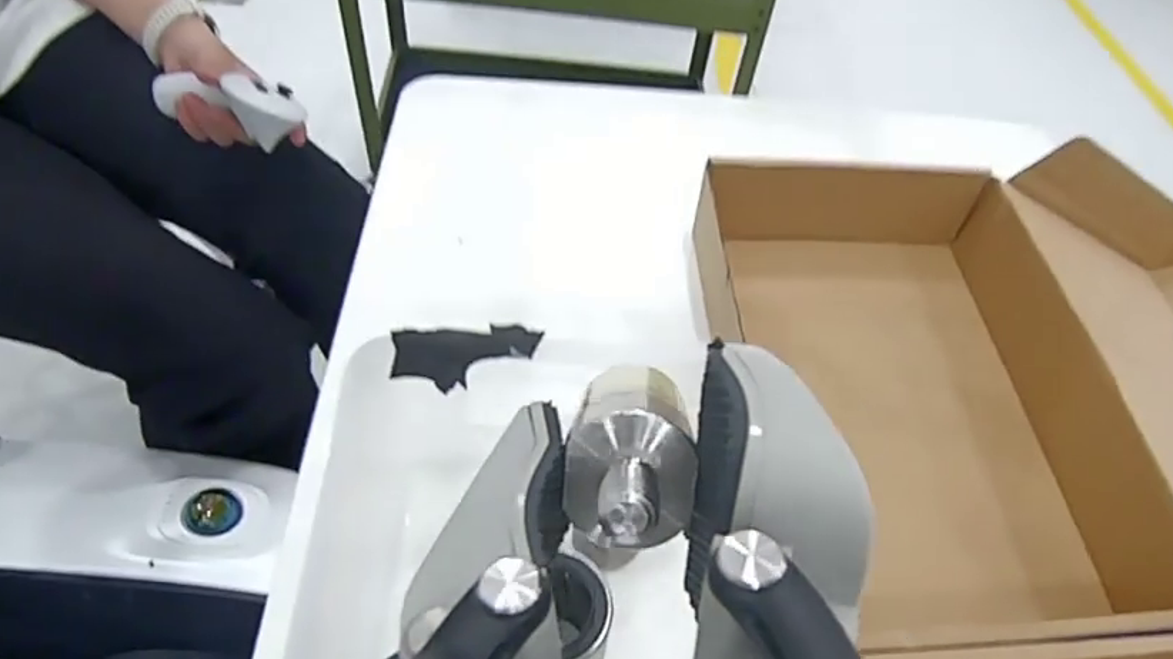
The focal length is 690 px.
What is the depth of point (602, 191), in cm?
52.1
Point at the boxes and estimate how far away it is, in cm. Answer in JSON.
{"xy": [906, 367], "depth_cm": 44.9}
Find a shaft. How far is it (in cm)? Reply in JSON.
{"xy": [624, 485], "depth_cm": 10.9}
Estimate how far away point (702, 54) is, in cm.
148.0
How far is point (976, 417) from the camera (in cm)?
43.3
